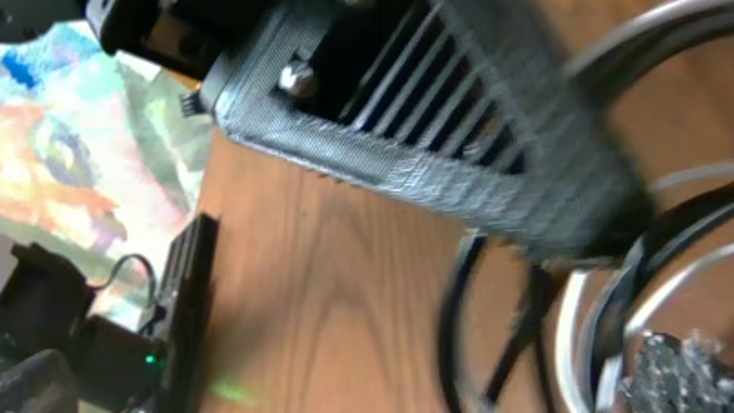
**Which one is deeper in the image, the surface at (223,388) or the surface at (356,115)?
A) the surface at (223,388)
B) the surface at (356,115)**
A

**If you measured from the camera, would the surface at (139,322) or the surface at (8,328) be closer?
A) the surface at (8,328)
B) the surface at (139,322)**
A

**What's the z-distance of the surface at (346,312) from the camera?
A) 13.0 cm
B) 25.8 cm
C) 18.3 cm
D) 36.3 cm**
D

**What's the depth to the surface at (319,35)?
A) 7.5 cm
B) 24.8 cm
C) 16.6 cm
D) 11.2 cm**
D

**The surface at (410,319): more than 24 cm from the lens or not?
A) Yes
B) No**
A

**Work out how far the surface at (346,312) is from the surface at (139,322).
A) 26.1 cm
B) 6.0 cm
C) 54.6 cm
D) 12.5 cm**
A

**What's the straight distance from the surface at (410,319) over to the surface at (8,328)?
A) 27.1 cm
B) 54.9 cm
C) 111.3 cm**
A

